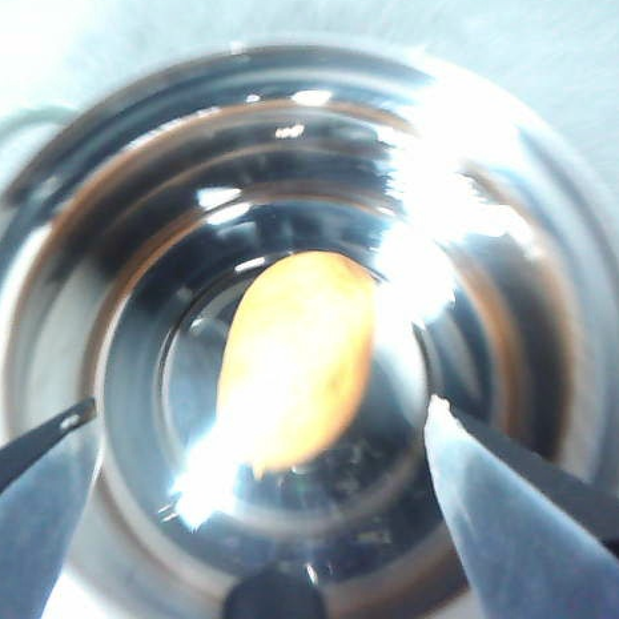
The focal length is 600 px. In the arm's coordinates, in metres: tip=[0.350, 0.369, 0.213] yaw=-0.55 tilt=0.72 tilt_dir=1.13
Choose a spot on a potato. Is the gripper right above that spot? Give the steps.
Potato: pixel (297, 360)
Spot straight below the gripper: (287, 454)
Error right in the picture ≈ 0.004 m
Error up in the picture ≈ 0.033 m
Picture right, in the arm's axes = (cos(yaw), sin(yaw)) = (cos(-0.55), sin(-0.55)) = (0.853, -0.523)
Picture up, in the arm's axes = (-sin(yaw), cos(yaw)) = (0.523, 0.853)
Move = error right × picture right + error up × picture up = 0.004 × (0.853, -0.523) + 0.033 × (0.523, 0.853) = (0.021, 0.026) m
Goal = tip + move = (0.350, 0.369) + (0.021, 0.026) = (0.371, 0.395) m
Length of the move = √(0.021² + 0.026²) = 0.033 m
Lined up (within 0.02 m)? 0.033 ≥ 0.02, so no
